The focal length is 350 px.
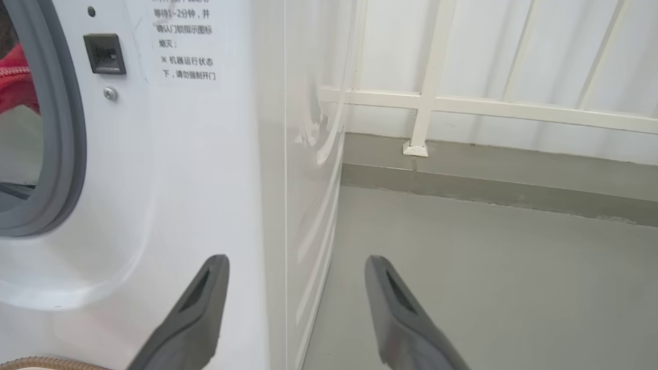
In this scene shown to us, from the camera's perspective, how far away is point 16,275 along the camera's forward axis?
1.067 feet

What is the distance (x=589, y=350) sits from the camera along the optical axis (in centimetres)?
61.6

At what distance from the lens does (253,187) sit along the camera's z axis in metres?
0.205

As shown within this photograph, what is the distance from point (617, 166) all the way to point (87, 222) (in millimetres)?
1434

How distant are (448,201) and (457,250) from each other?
9.35 inches

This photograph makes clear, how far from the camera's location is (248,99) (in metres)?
0.182

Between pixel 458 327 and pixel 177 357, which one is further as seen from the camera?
pixel 458 327

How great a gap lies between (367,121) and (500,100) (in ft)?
1.295

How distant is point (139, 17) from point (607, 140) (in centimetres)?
143.2

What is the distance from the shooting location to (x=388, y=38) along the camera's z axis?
3.698 ft

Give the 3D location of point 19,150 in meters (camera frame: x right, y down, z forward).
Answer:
(-0.296, -0.036, 0.298)

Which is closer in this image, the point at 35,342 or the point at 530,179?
the point at 35,342

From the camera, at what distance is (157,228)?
232 mm

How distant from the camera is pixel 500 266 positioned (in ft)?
2.657

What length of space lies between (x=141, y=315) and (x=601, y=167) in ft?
4.425

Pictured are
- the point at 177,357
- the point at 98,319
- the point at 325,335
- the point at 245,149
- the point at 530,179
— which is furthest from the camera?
the point at 530,179

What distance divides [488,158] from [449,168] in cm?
16.6

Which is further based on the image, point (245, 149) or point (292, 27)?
point (292, 27)

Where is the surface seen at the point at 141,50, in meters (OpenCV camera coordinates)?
(-0.097, -0.070, 0.177)

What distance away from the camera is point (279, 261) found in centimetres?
26.8

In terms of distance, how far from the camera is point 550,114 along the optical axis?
108.0cm

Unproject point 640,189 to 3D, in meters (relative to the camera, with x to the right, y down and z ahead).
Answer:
(0.866, 0.016, 1.043)

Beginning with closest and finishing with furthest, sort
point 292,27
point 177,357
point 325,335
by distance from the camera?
point 177,357 < point 292,27 < point 325,335
